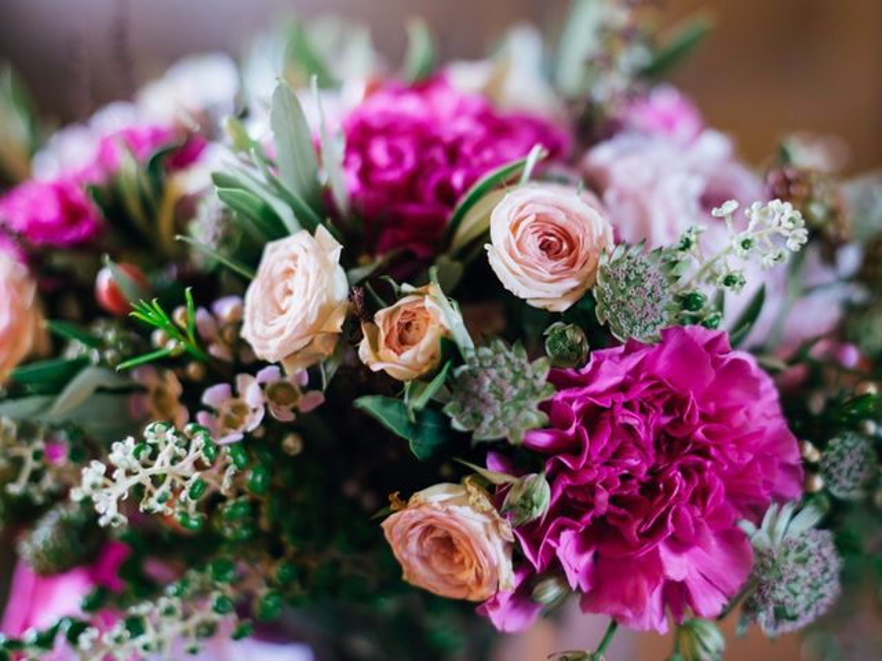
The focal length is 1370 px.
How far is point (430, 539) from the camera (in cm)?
32.4
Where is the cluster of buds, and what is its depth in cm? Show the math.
Position in the image: (159, 474)
Endpoints: (72, 492), (234, 460)
Size in pixels = √((234 - 72)² + (492 - 460)²) = 165 px
True size ≈ 3.9 cm
Depth = focal length · true size / size in pixels = 1370 · 3.9 / 165 = 32.4 cm
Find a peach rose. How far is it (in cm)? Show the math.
Position in the image: (296, 300)
Endpoints: (281, 362), (319, 227)
Size in pixels = √((319 - 281)² + (362 - 227)²) = 140 px
True size ≈ 3.3 cm
Depth = focal length · true size / size in pixels = 1370 · 3.3 / 140 = 32.3 cm
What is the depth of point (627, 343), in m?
0.32
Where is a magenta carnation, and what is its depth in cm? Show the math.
Position in the image: (655, 478)
Endpoints: (514, 627), (726, 338)
Size in pixels = √((726 - 514)² + (627 - 338)²) = 358 px
True size ≈ 8.4 cm
Depth = focal length · true size / size in pixels = 1370 · 8.4 / 358 = 32.1 cm
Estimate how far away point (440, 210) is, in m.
0.36
